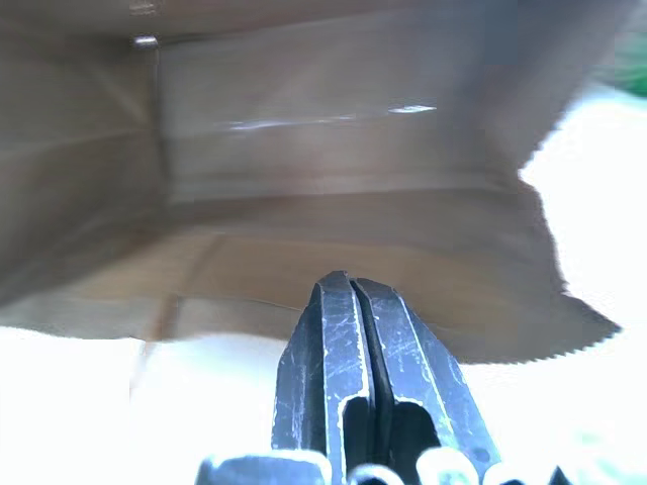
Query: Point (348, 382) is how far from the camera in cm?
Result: 6.0
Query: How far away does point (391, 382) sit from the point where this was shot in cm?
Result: 6.1
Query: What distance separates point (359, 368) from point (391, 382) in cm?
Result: 0.5
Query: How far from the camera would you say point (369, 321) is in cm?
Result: 7.2
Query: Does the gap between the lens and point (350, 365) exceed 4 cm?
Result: yes
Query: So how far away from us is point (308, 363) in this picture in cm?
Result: 6.4
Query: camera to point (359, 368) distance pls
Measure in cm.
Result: 6.2
